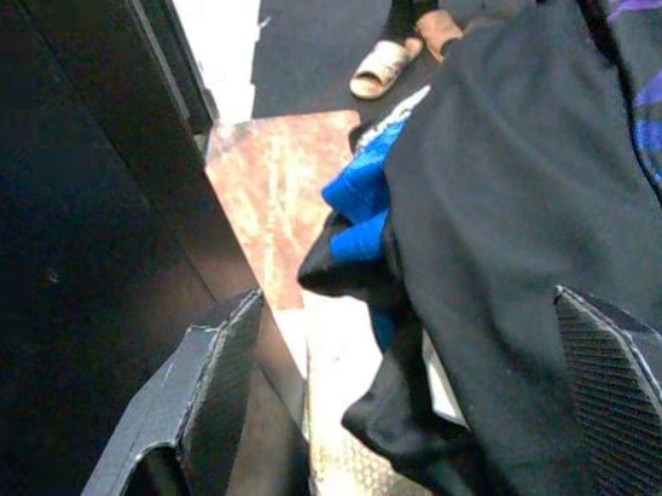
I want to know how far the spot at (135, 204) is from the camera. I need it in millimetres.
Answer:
264 mm
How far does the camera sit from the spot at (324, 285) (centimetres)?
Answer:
31.9 cm
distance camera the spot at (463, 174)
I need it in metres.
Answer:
0.198 m
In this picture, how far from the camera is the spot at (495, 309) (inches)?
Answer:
6.7 in
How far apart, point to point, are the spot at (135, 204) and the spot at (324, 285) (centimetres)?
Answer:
12.2 cm
